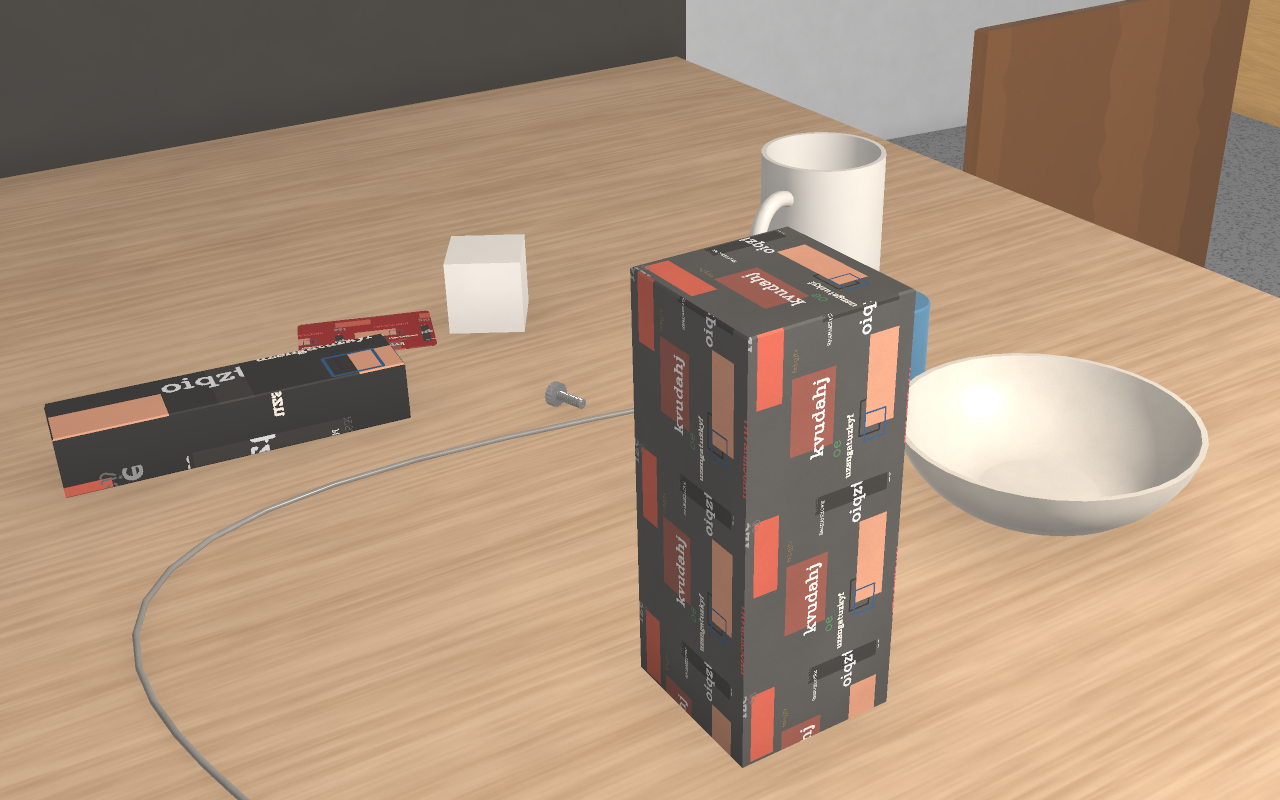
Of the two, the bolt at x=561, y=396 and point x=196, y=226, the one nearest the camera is the bolt at x=561, y=396.
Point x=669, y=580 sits five hundred eighty-nine millimetres from the camera.
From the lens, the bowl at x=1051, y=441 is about seven hundred eighty-six millimetres away.
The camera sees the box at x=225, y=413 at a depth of seven hundred ninety millimetres.
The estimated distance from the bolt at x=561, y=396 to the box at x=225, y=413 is one hundred eighty-seven millimetres.
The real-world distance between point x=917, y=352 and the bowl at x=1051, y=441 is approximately ninety-nine millimetres.
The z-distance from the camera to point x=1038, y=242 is one thousand fifty-five millimetres.
